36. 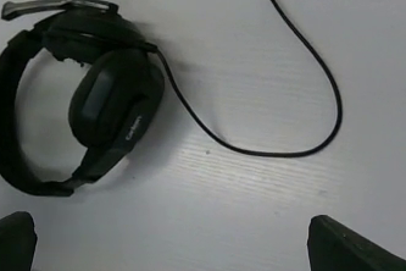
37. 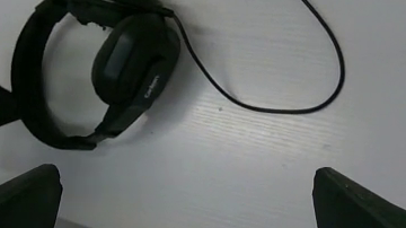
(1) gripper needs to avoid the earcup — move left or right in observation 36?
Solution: Right
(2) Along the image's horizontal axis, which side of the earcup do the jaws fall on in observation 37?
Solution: Right
